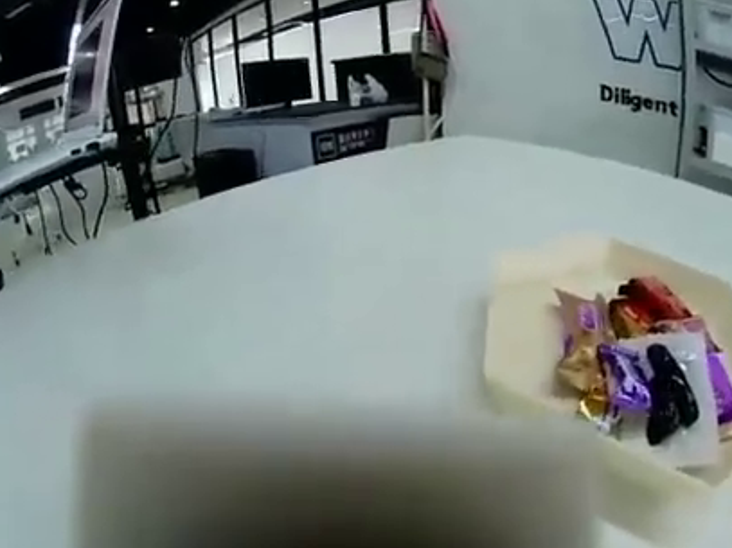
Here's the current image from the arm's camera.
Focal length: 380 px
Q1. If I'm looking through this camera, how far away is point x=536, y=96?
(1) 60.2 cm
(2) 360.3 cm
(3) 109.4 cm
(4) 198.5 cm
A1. 4

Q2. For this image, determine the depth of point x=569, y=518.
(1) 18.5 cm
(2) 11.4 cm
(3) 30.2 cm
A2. 2

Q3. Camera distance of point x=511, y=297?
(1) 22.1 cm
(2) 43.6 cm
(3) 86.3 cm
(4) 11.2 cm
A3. 1

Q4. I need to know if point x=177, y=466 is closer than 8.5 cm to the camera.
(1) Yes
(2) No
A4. 2

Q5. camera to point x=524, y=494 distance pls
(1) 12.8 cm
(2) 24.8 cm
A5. 1

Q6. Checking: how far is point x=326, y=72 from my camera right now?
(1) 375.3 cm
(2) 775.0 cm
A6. 1

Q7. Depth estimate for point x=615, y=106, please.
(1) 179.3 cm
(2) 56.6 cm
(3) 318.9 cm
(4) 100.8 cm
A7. 1

